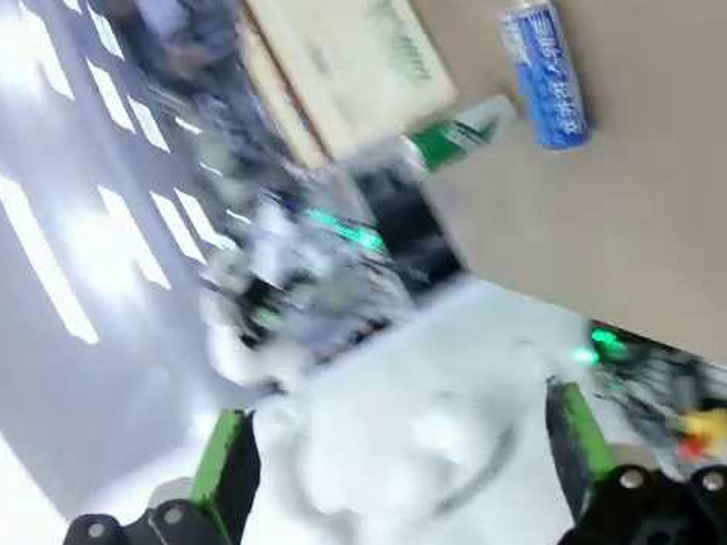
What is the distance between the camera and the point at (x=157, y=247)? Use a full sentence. The depth of the point at (x=157, y=247) is 507.7 cm.
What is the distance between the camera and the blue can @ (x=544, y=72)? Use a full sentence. The depth of the blue can @ (x=544, y=72) is 43.8 cm.
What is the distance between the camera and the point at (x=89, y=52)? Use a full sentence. The depth of the point at (x=89, y=52) is 463.3 cm.
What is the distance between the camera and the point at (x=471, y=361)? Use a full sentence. The depth of the point at (x=471, y=361) is 196.1 cm.
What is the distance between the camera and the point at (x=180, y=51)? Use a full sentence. The depth of the point at (x=180, y=51) is 529.9 cm.
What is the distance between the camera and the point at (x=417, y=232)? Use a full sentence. The depth of the point at (x=417, y=232) is 368.4 cm.
